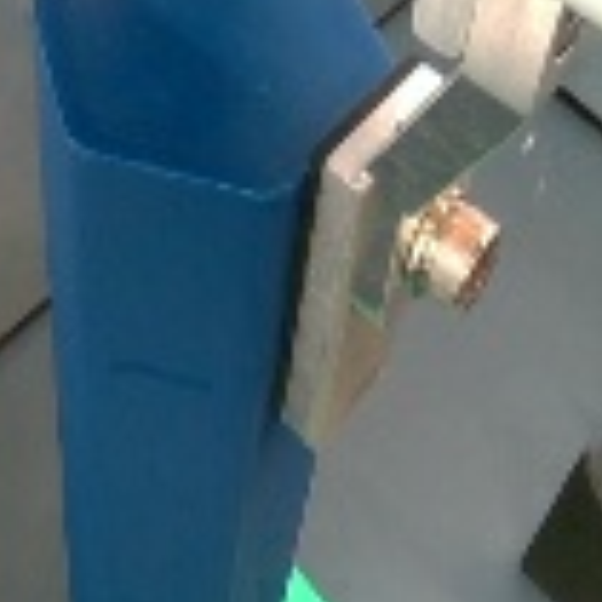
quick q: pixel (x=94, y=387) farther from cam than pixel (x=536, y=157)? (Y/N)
N.
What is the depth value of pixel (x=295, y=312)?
12.8 cm.
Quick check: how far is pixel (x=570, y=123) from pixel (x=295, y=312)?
53.0 cm.
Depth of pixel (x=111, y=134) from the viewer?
11.5 cm.
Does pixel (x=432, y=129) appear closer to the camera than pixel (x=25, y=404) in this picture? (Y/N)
Y.
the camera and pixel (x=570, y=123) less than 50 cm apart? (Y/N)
N.
